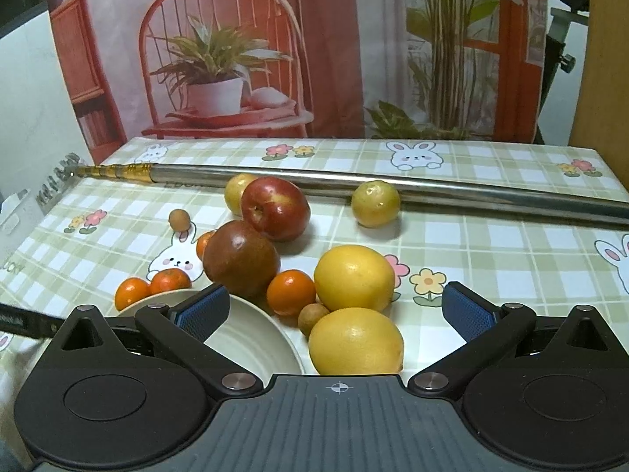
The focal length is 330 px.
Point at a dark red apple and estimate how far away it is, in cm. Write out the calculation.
Position in the image: (274, 205)
Endpoints: (246, 188), (305, 227)
Span in the image = sqrt((305 - 246)**2 + (227 - 188)**2) = 71 px
True span ~ 7.2 cm
Depth = focal length * true span / span in the image = 330 * 7.2 / 71 = 33.5 cm
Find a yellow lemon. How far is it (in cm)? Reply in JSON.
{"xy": [352, 340], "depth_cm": 19.2}
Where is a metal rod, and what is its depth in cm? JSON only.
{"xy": [559, 207], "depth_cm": 31.2}
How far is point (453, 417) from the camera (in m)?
0.05
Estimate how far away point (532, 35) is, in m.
0.53
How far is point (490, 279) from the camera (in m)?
0.27
